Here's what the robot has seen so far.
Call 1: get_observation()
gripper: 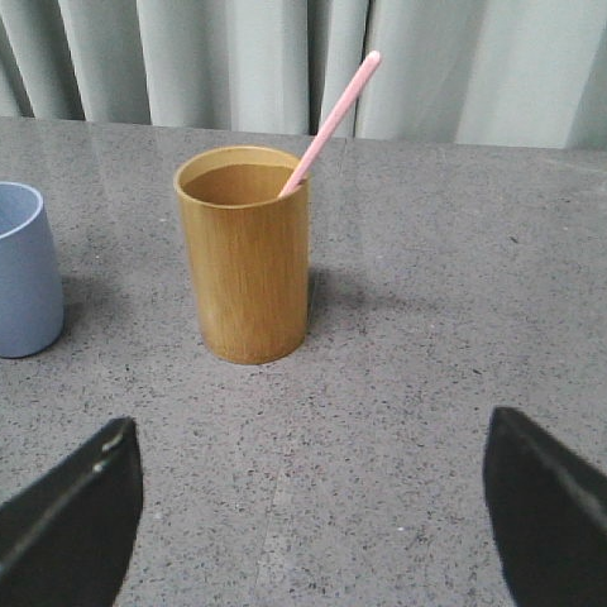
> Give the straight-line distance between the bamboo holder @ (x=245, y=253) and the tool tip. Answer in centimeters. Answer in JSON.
{"answer_cm": 26.1}
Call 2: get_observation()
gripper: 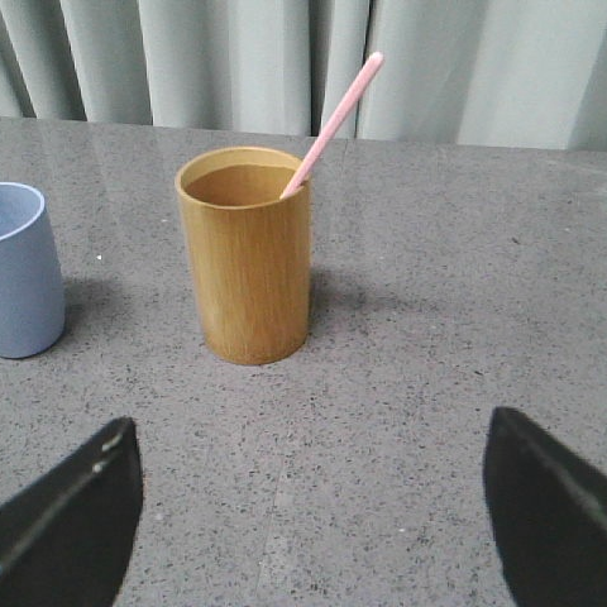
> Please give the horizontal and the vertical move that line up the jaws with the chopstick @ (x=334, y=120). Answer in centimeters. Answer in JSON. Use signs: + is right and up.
{"right_cm": 0.8, "up_cm": 3.8}
